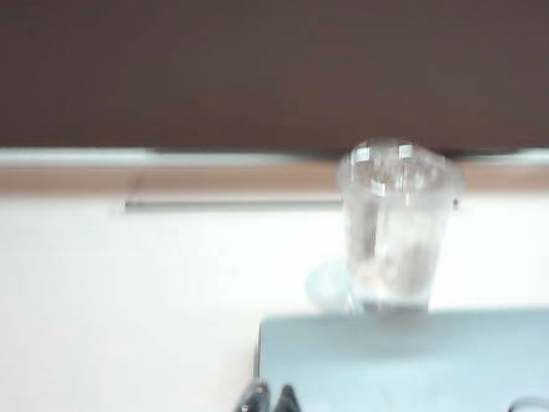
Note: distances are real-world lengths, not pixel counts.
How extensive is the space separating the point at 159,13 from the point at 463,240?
1.386ft

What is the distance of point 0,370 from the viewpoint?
40.9 cm

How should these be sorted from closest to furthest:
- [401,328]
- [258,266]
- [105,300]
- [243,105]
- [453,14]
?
1. [401,328]
2. [105,300]
3. [258,266]
4. [453,14]
5. [243,105]

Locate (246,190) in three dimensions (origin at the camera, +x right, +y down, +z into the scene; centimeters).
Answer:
(-3.3, -1.9, 68.0)

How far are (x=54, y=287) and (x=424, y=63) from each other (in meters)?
0.475

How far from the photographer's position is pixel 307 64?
2.237 feet

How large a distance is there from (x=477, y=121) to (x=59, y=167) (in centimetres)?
53.8

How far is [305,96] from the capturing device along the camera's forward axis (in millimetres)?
704

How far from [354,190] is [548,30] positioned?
0.428 meters

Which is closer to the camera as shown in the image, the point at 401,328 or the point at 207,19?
the point at 401,328

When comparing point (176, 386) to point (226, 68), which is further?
point (226, 68)

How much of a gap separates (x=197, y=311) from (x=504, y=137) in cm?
48.3

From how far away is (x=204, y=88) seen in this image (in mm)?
700

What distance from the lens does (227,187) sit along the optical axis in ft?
2.245

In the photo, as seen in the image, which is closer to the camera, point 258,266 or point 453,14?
point 258,266

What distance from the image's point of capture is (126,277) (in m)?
0.511

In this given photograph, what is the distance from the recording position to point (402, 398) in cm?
34.6

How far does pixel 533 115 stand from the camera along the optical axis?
0.709 m

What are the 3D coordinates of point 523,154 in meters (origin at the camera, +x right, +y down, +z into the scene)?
(0.357, -0.074, 0.783)

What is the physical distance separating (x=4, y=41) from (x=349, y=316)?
1.711 ft

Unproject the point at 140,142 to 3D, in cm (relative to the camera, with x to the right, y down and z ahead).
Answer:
(-17.0, -8.1, 74.1)

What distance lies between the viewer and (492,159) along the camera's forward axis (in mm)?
771

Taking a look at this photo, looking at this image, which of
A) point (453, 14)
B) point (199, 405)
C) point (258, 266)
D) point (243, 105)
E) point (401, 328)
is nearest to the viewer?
point (199, 405)
